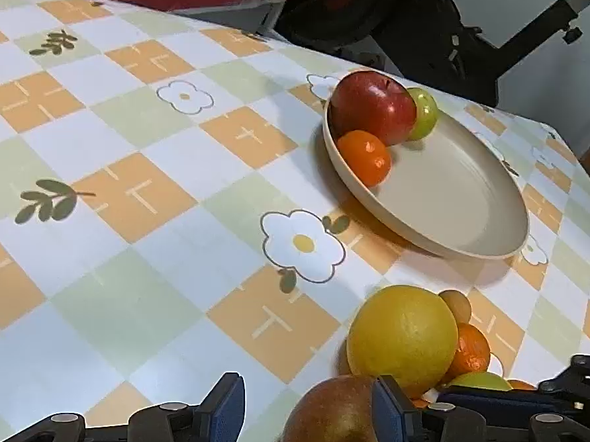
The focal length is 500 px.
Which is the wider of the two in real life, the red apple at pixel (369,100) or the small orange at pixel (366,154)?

The red apple

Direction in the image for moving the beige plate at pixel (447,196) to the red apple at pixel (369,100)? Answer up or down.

Up

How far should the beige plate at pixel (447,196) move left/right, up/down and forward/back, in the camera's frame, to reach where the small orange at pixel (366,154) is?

Left: 7.6cm, up: 1.8cm, back: 6.5cm

